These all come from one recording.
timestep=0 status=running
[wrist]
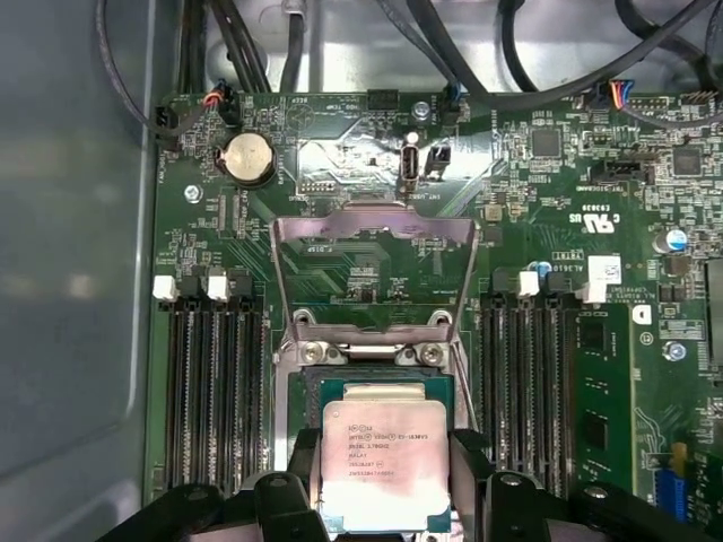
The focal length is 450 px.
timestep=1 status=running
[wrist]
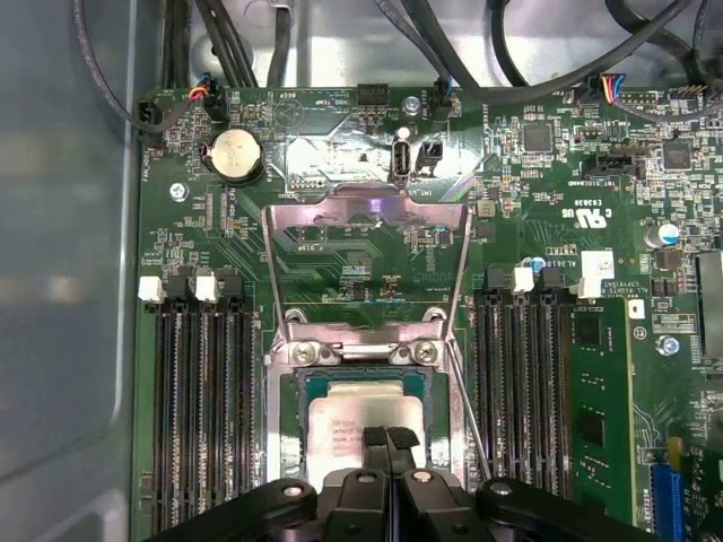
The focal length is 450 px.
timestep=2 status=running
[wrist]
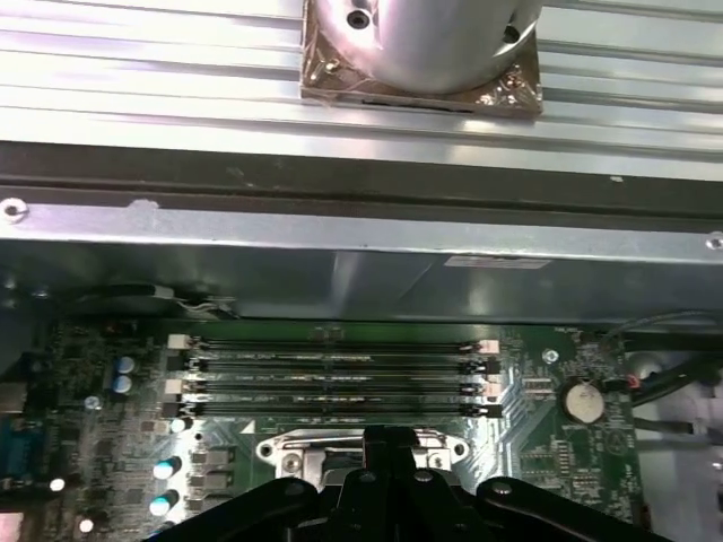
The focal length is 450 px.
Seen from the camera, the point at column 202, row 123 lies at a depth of 27.7 cm.
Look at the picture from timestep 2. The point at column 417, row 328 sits 23.0 cm from the camera.
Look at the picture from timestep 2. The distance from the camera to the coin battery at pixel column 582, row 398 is 22.8 cm.
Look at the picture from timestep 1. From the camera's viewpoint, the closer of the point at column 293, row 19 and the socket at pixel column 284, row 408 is the socket at pixel column 284, row 408.
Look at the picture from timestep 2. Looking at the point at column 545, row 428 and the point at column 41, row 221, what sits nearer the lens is the point at column 41, row 221.
